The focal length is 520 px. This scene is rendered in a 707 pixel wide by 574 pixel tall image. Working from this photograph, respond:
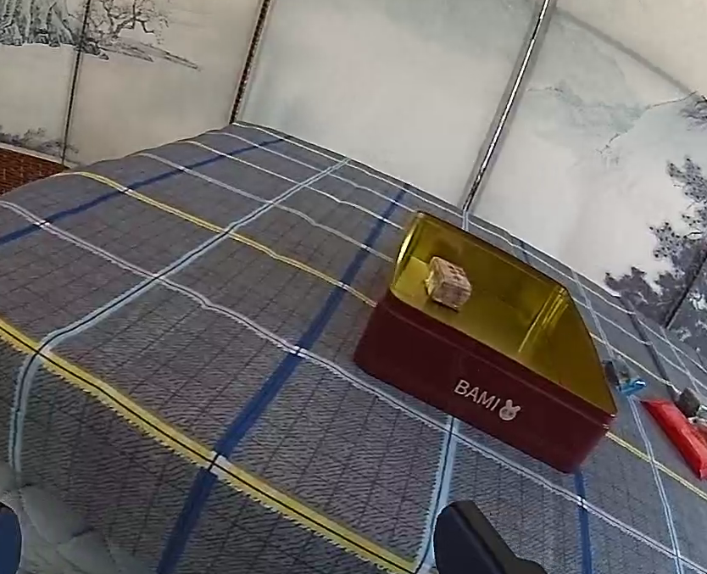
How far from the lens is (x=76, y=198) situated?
14.94 inches

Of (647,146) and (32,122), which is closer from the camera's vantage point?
(647,146)

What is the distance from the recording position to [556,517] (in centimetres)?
27.4

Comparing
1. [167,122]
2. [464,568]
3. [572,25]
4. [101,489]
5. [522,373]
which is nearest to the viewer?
[464,568]

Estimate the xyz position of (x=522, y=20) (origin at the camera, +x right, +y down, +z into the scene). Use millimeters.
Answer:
(340, -496, 855)

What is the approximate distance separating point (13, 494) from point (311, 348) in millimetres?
234

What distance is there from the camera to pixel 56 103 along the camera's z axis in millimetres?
1156

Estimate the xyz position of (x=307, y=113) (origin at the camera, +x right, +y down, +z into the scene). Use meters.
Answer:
(-0.079, -0.348, 1.004)

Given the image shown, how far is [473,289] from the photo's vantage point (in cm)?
52.9

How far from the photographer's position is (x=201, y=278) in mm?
341

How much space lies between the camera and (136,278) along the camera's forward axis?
0.31 meters

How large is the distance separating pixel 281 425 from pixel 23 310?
15.1 centimetres

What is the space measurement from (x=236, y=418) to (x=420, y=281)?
0.28 meters

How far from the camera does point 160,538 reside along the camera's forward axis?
0.22m

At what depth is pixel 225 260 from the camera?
376mm

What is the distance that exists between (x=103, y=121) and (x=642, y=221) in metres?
1.23

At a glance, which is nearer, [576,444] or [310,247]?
[576,444]

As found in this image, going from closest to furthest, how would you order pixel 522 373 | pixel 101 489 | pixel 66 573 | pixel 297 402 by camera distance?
1. pixel 101 489
2. pixel 297 402
3. pixel 522 373
4. pixel 66 573

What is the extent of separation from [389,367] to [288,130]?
0.81 metres

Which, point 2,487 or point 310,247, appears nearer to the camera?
point 2,487

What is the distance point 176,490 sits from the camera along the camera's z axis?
0.21m

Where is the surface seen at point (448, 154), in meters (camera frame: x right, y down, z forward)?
(0.191, -0.255, 0.980)

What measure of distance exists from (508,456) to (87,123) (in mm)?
1261
